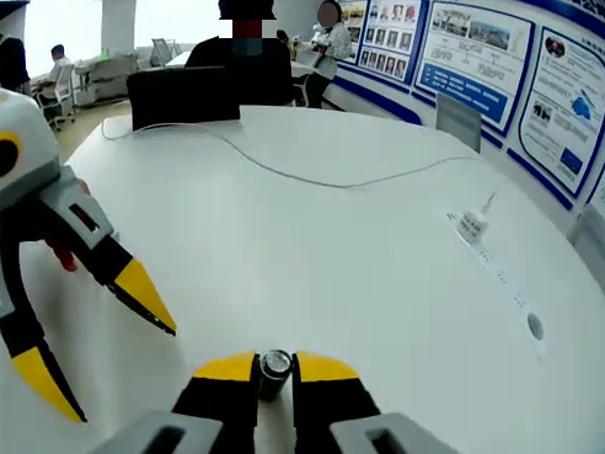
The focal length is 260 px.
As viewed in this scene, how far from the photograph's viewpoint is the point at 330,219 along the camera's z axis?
288mm

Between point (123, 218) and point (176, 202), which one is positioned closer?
point (123, 218)

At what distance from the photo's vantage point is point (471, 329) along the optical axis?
20.1cm

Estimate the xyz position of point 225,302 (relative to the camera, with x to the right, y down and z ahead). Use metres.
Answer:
(-0.057, 0.057, 0.184)

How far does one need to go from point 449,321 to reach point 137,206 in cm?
34.4

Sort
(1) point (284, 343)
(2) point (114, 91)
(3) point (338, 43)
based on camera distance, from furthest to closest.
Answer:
(2) point (114, 91)
(3) point (338, 43)
(1) point (284, 343)

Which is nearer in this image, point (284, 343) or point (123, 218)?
point (284, 343)

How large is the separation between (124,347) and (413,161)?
1.818ft

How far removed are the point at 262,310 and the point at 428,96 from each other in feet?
8.853

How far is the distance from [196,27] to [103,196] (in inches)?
167.57

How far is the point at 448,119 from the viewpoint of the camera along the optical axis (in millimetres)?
1158

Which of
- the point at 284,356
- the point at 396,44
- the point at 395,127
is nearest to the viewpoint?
the point at 284,356

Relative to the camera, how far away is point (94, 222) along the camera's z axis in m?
0.118

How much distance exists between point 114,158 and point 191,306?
0.307 metres

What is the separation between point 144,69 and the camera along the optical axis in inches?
119.42

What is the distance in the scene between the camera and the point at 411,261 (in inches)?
10.21

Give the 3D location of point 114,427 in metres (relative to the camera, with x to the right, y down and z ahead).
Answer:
(-0.110, 0.123, 0.090)

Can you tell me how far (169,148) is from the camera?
0.362m

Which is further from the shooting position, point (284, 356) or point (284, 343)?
point (284, 343)

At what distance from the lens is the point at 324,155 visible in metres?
0.419

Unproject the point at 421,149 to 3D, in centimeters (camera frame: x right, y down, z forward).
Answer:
(30.2, -19.4, 58.7)

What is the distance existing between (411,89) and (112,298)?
9.651 ft

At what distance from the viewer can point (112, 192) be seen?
10.05 inches
